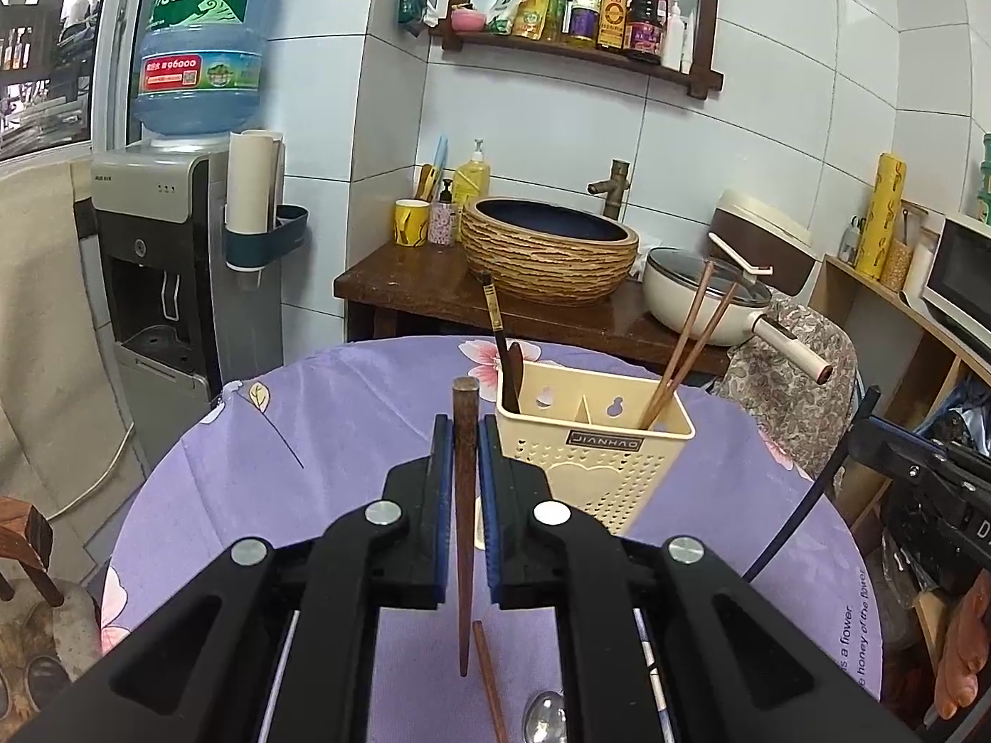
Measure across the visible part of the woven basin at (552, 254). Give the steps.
Actual size ≈ 33.8 cm
Opposite edges: (461, 234), (627, 271)
Apparent size = √((627 − 461)² + (271 − 234)²) = 170 px
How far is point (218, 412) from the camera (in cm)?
42.2
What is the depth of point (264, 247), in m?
0.686
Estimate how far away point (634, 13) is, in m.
0.811
